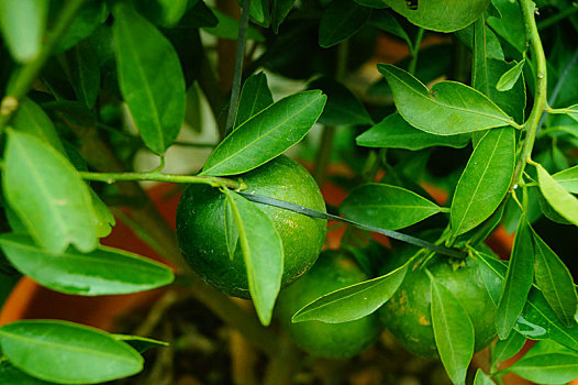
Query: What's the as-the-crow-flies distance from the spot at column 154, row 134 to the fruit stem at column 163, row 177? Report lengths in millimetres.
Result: Around 14 mm, point to point.
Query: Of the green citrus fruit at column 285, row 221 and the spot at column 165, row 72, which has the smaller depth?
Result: That would be the spot at column 165, row 72.
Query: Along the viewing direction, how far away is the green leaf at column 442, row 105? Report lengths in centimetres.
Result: I'd estimate 31.7 cm.
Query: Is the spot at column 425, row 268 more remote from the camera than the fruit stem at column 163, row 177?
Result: yes
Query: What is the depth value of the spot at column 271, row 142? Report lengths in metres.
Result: That's 0.305 m.
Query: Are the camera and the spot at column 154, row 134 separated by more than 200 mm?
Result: yes
